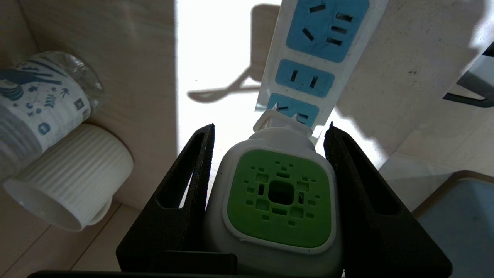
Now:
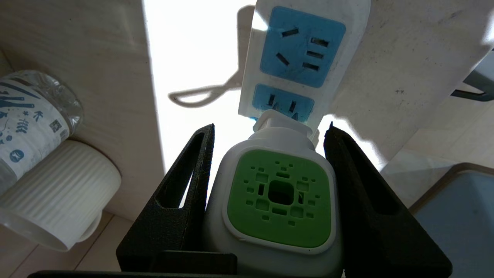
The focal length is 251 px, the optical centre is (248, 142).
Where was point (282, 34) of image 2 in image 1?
[310, 9]
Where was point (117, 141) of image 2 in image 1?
[133, 124]
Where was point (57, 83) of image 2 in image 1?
[81, 64]
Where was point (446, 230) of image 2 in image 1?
[446, 237]
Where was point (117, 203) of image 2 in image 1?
[125, 191]
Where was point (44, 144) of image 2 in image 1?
[67, 121]
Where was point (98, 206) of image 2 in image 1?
[109, 191]
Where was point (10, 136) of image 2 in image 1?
[39, 109]
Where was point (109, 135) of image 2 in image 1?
[126, 118]
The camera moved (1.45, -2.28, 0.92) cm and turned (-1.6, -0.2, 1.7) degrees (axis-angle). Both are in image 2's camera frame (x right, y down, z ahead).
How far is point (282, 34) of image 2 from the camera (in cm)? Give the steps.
Same point in image 1: (310, 9)
Lens distortion: small
With the camera's turn undone = (310, 9) rotated by (1.6, 0.2, -1.7) degrees = (308, -2)
Disparity in y = -2 − 34 = -36 px
Pixels from centre = -2 − 142 = -144 px
Depth = (focal length × move down − pixels from centre × move ahead) / disparity = (251 × (-2.28) − (-144) × 0.92) / (-36) = (-572.28 − (-132.48)) / (-36) = -439.8 / (-36) = 12.2 cm
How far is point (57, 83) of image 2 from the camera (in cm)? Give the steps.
Same point in image 1: (81, 64)
Lens distortion: small
With the camera's turn undone = (81, 64) rotated by (1.6, 0.2, -1.7) degrees = (78, 61)
Disparity in y = 61 − 83 = -22 px
Pixels from centre = 61 − 142 = -81 px
Depth = (focal length × move down − pixels from centre × move ahead) / disparity = (251 × (-2.28) − (-81) × 0.92) / (-22) = (-572.28 − (-74.52)) / (-22) = -497.76 / (-22) = 22.6 cm
